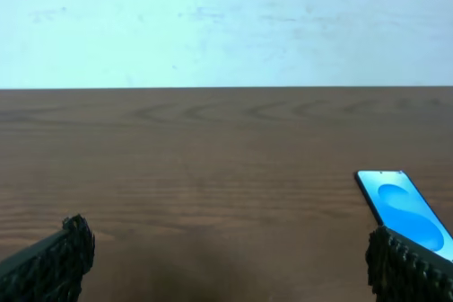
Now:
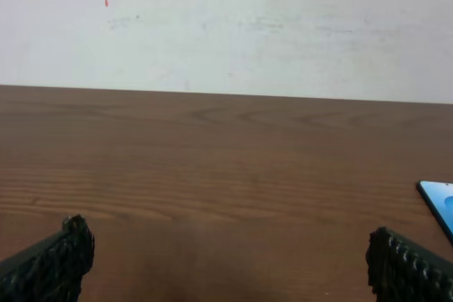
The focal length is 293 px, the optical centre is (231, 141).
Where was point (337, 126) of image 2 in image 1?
[283, 117]
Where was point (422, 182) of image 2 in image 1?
[360, 172]
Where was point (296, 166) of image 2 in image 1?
[243, 165]
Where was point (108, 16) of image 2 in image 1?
[29, 8]
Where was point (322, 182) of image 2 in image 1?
[268, 181]
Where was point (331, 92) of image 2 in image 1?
[277, 80]
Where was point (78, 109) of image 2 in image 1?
[5, 115]
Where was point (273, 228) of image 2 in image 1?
[219, 236]
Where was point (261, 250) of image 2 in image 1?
[208, 261]
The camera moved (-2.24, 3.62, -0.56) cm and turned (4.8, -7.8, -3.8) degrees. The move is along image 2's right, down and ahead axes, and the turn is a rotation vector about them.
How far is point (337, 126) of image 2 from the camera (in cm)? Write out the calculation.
Same point in image 1: (283, 117)
Lens distortion: small
With the camera's turn undone = (283, 117) rotated by (-4.8, 7.8, 3.8) degrees = (326, 146)
Disparity in y = 146 − 126 = 20 px
Pixels from centre = 146 − 141 = 5 px
Depth = (focal length × move down − pixels from centre × move ahead) ÷ disparity = (293 × 3.62 − 5 × (-0.56)) ÷ 20 = (1060.66 − (-2.8)) ÷ 20 = 1063.46 ÷ 20 = 53.2 cm
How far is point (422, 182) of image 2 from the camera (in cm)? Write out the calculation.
Same point in image 1: (360, 172)
Lens distortion: small
With the camera's turn undone = (360, 172) rotated by (-4.8, 7.8, 3.8) degrees = (410, 211)
Disparity in y = 211 − 182 = 29 px
Pixels from centre = 211 − 141 = 70 px
Depth = (focal length × move down − pixels from centre × move ahead) ÷ disparity = (293 × 3.62 − 70 × (-0.56)) ÷ 29 = (1060.66 − (-39.2)) ÷ 29 = 1099.86 ÷ 29 = 37.9 cm
